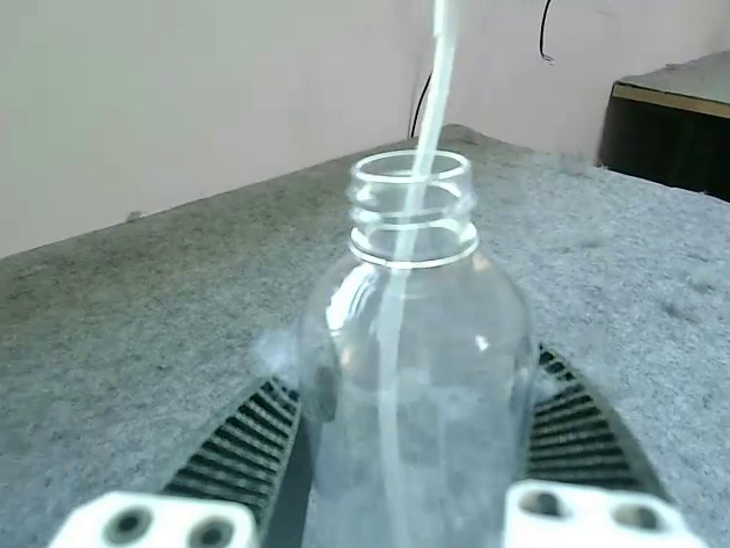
The bottle @ (414, 345) has a depth from the camera of 0.097 m.
The range from the camera to the spot at (636, 210) is 0.531 m.
The range offset of the spot at (112, 246) beyond the spot at (394, 501) is 0.333 m.
The spot at (257, 86) appears at a camera distance of 0.523 m.
The photo places the spot at (262, 70) at a depth of 0.519 m.
The range from the camera to the spot at (605, 41) is 1.032 m.
